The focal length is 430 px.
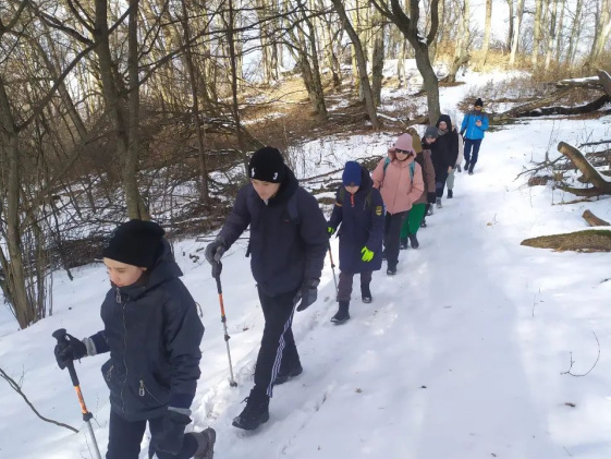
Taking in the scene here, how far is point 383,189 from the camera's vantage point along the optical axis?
5858mm

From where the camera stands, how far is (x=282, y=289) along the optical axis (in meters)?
3.17

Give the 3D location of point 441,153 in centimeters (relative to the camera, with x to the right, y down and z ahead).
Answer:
(252, -141, 800)

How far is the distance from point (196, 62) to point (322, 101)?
1158cm

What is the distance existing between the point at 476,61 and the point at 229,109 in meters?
28.5

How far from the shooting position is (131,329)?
231 centimetres

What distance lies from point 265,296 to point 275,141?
11.8 m

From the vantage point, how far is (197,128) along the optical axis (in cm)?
1118

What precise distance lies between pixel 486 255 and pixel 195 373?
467 centimetres

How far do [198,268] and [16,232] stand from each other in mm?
3277

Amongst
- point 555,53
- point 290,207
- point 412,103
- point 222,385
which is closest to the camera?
point 290,207

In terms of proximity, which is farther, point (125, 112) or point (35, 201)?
point (125, 112)

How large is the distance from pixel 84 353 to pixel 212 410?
1.31 meters

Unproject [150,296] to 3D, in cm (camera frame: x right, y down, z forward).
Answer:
(-82, 35, 227)

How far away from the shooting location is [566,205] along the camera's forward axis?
7.03m

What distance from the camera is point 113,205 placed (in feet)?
36.5

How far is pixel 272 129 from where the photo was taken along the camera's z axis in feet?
54.1

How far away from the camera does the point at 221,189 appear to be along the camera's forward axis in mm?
13148

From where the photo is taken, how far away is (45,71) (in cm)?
1297

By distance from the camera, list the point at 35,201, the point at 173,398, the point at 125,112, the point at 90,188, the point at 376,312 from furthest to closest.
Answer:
1. the point at 90,188
2. the point at 125,112
3. the point at 35,201
4. the point at 376,312
5. the point at 173,398

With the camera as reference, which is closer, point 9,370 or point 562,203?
point 9,370

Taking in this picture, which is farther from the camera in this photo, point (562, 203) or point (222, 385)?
point (562, 203)

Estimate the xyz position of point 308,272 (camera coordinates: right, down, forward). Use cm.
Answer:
(2, 31, 316)
